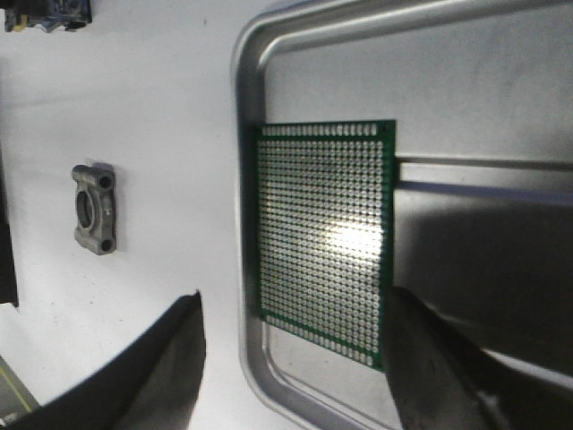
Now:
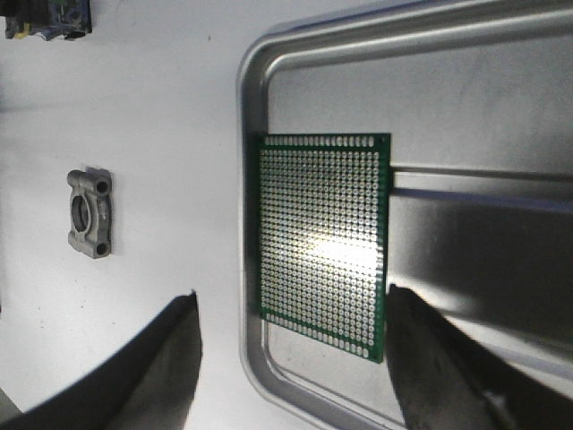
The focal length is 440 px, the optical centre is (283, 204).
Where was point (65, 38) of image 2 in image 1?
[66, 29]
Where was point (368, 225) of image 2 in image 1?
[371, 222]
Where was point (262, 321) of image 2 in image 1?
[263, 323]
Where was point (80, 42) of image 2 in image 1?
[81, 33]
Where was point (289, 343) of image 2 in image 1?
[290, 347]
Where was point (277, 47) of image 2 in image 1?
[272, 27]
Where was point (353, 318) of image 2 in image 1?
[356, 323]
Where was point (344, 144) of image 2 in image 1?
[345, 133]
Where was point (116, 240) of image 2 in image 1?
[121, 236]
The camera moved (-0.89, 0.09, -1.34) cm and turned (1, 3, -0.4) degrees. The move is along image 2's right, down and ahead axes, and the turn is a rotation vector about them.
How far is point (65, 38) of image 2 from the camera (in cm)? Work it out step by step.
Match in image 1: (66, 29)
Lens distortion: small
Without the rotation = (66, 29) rotated by (-1, -3, 0.4) degrees = (39, 32)
Parallax in x = 39 - 65 = -26 px
Pixels from centre = 39 - 283 = -244 px
Depth = (focal length * move right - pixels from centre * move ahead) / parallax = (440 * (-0.89) - (-244) * (-1.34)) / (-26) = (-391.6 - 326.96) / (-26) = -718.56 / (-26) = 27.6 cm
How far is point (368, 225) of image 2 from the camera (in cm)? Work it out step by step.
Match in image 1: (371, 222)
Lens distortion: small
Without the rotation = (371, 222) rotated by (-1, -3, 0.4) degrees = (347, 230)
Parallax in x = 347 - 368 = -21 px
Pixels from centre = 347 - 283 = 64 px
Depth = (focal length * move right - pixels from centre * move ahead) / parallax = (440 * (-0.89) - 64 * (-1.34)) / (-21) = (-391.6 - (-85.76)) / (-21) = -305.84 / (-21) = 14.6 cm
